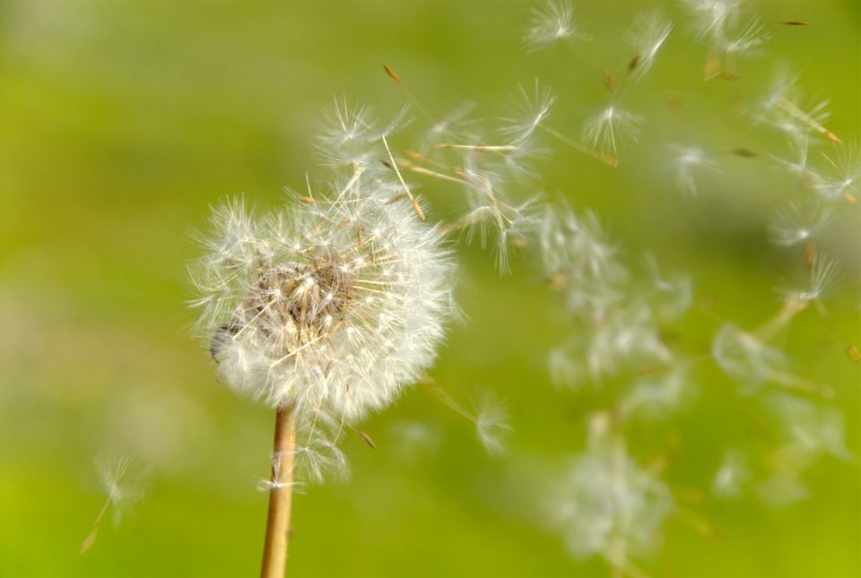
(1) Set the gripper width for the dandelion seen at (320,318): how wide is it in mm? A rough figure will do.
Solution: 43
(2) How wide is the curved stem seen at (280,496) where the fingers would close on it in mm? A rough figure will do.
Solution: 4
